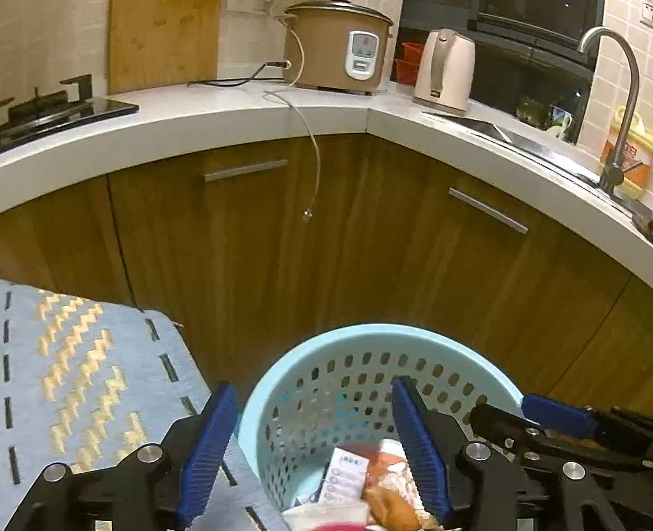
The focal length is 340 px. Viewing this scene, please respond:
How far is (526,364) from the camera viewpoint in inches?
20.00

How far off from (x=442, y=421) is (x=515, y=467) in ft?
0.09

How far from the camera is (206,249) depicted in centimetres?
50.6

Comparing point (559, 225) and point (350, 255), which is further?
point (350, 255)

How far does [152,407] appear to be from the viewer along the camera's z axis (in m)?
0.17

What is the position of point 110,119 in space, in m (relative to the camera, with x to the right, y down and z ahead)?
(-0.278, -0.201, 0.353)

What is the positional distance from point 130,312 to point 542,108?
112.0cm

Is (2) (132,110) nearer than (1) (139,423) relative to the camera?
No

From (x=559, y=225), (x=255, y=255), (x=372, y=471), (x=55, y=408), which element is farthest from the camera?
(x=255, y=255)

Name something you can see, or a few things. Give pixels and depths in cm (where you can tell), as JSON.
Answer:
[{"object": "pale blue rug", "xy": [11, 390]}, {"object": "light blue basket", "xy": [372, 340], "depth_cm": 34.7}, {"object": "basket among wrappers", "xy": [347, 476], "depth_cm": 38.1}, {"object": "white counter", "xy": [216, 118], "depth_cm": 39.2}, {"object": "kettle", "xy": [447, 73], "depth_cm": 76.9}, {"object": "rice cooker", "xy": [338, 48], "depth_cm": 68.0}]

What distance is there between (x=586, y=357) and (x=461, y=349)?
29.3 centimetres

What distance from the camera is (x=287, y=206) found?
584mm

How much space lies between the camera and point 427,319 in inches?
25.71

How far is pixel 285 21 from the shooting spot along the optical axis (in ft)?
2.30

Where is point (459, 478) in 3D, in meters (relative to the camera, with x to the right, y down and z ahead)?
(0.033, 0.050, 0.066)

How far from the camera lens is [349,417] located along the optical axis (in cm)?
39.9

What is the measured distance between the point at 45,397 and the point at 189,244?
0.34 metres

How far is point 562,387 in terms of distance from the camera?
46.1cm
